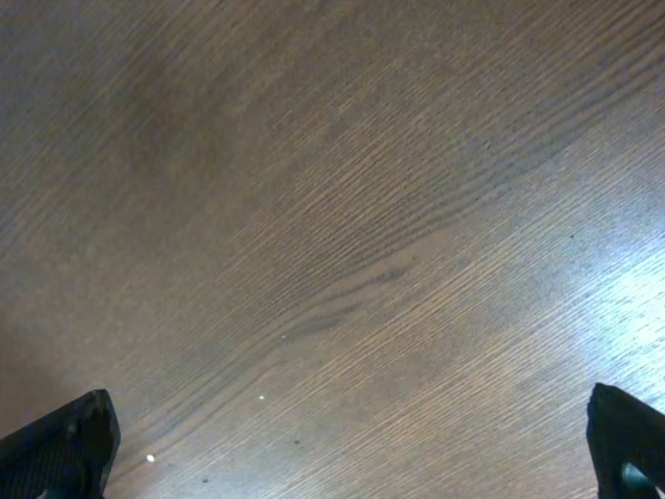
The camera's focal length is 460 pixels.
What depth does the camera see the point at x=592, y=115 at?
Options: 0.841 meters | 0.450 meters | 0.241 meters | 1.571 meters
0.241 meters
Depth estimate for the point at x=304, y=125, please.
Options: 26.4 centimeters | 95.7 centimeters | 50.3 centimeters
26.4 centimeters
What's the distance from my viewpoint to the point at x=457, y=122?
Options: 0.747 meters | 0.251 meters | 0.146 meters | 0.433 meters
0.251 meters
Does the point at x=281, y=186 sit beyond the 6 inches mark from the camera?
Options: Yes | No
Yes
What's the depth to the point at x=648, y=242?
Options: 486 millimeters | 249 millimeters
249 millimeters
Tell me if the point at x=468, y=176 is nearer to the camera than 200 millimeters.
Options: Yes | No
No
